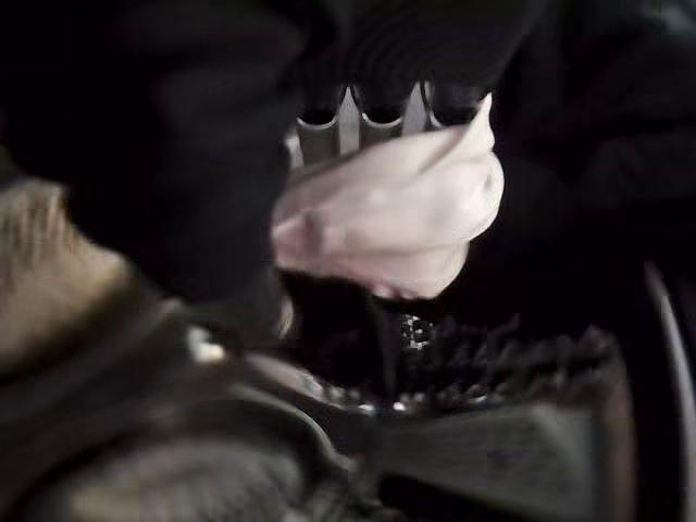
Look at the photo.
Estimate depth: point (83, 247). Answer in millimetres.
122 mm.

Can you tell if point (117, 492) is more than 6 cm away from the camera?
Yes.

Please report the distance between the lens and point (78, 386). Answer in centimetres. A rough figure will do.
14 cm.

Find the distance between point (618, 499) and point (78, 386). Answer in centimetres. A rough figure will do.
23 cm.

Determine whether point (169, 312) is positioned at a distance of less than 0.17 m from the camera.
Yes.

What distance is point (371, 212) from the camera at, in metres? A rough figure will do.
0.12 m.

